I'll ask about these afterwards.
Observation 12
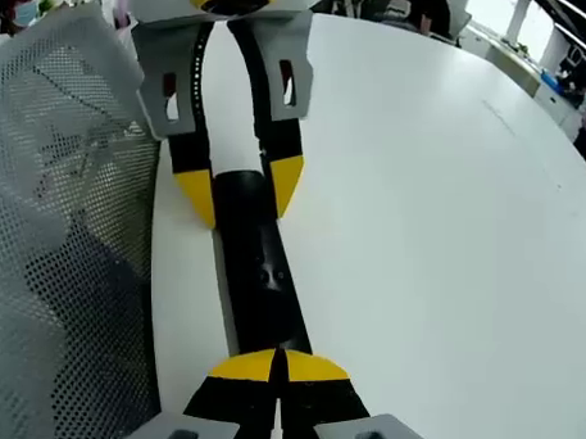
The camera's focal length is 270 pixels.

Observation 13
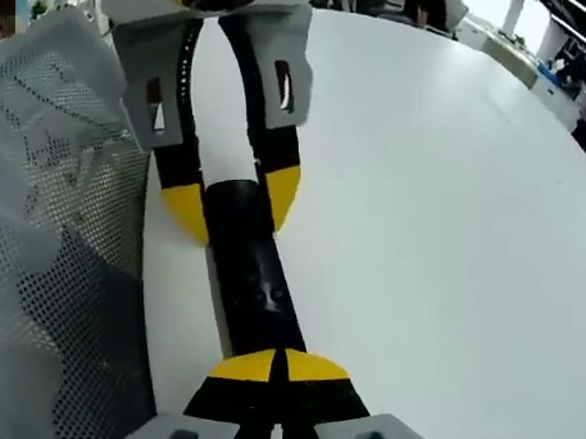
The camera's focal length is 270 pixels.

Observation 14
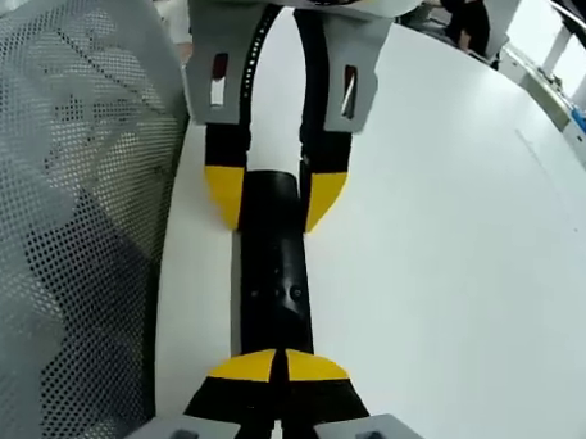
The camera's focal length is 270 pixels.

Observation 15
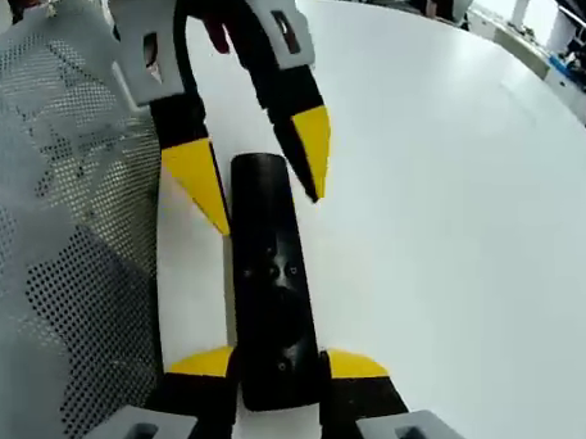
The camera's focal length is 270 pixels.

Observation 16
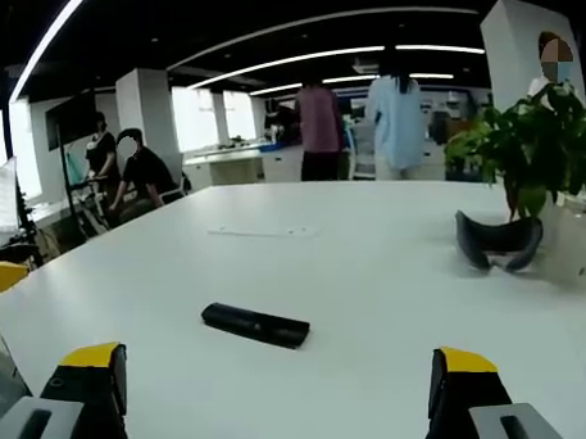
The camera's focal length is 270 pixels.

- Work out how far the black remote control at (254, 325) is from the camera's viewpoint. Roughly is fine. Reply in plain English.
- The black remote control at (254, 325) sits about 317 mm away.
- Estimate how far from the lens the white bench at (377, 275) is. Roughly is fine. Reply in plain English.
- Roughly 423 mm.
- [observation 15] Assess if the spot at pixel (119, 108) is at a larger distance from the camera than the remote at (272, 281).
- Yes.
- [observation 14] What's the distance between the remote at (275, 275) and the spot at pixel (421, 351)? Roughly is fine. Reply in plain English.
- I'd say 114 mm.
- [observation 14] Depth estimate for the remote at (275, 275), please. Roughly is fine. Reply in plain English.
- Estimated at 154 mm.
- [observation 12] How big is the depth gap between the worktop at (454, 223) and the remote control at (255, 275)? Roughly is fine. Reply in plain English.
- by 58 mm
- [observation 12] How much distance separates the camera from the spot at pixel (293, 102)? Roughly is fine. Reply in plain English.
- Maybe 152 mm.
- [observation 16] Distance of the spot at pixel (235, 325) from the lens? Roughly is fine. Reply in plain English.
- About 323 mm.
